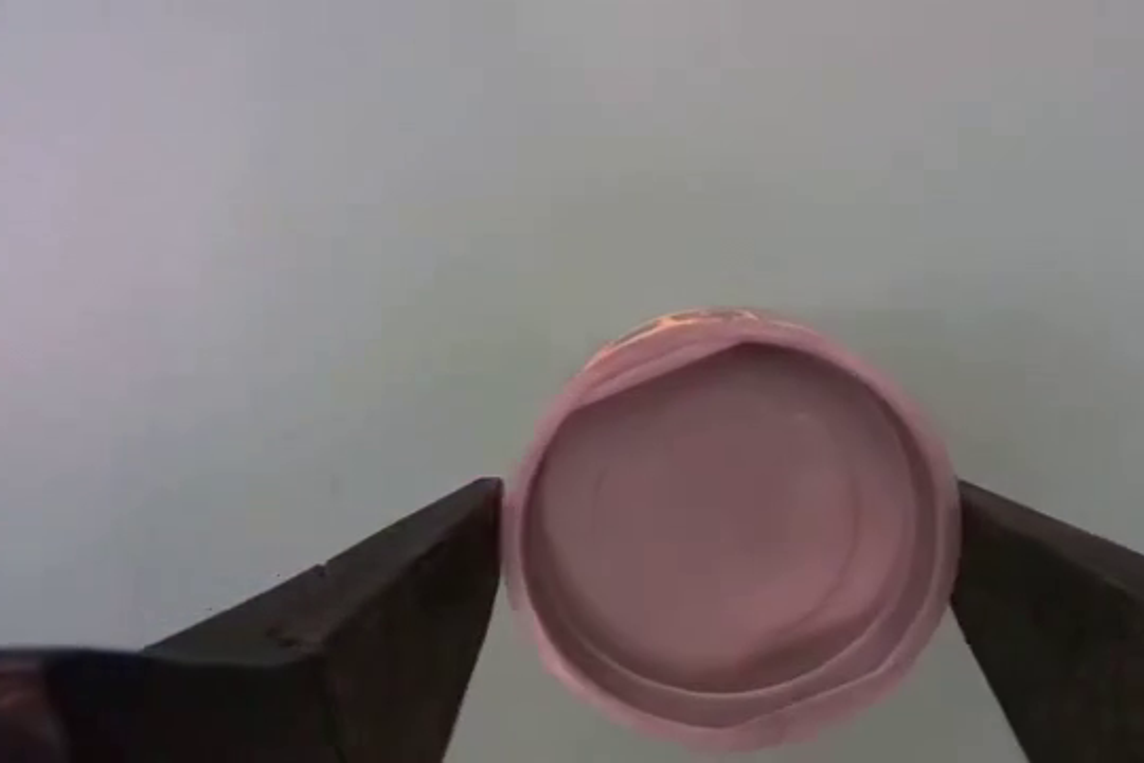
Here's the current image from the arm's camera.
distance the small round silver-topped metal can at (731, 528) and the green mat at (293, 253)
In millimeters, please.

90 mm

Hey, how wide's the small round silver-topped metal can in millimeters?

68 mm

